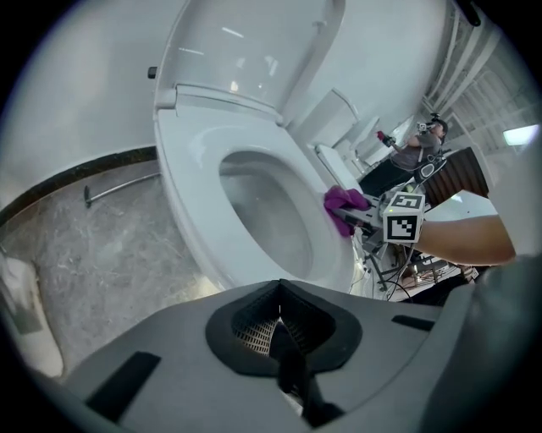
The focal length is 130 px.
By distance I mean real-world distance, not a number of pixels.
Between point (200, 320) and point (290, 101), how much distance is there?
56.5 cm

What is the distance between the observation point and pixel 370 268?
121.8cm

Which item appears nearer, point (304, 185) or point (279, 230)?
point (304, 185)

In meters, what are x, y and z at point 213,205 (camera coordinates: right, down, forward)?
(-0.084, -0.014, 0.163)

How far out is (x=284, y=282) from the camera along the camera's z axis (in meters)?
0.099

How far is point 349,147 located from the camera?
1.366 m

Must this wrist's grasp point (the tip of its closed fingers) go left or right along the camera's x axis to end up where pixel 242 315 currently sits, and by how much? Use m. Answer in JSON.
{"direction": "left", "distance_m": 0.027}

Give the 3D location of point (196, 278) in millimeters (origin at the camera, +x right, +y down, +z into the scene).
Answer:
(-331, 258, 450)

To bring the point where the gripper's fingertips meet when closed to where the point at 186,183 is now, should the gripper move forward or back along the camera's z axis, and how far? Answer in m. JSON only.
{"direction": "forward", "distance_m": 0.038}

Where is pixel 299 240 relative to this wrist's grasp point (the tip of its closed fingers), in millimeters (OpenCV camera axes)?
(66, 25, 295)

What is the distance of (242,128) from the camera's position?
0.276m

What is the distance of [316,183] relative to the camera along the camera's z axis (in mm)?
354

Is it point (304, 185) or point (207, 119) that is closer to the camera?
point (207, 119)

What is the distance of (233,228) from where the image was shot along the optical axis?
6.54 inches

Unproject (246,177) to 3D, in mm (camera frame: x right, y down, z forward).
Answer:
(-104, -136, 428)

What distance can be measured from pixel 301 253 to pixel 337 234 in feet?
0.415

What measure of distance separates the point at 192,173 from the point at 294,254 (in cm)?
34.5

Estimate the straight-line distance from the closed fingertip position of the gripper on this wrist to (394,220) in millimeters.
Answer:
209

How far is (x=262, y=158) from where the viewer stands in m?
0.348

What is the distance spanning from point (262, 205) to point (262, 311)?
41.7cm

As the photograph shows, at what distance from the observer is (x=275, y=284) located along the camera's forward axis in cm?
9.7

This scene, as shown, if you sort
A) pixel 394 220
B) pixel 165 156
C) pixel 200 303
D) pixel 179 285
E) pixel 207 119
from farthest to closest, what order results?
pixel 179 285 > pixel 207 119 > pixel 394 220 > pixel 165 156 > pixel 200 303

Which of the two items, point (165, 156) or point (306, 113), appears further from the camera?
point (306, 113)

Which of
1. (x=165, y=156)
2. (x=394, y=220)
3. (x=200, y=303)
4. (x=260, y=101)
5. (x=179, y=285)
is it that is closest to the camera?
(x=200, y=303)

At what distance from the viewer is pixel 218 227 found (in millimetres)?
154

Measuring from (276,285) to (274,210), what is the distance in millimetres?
378

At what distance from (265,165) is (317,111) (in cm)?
52.9
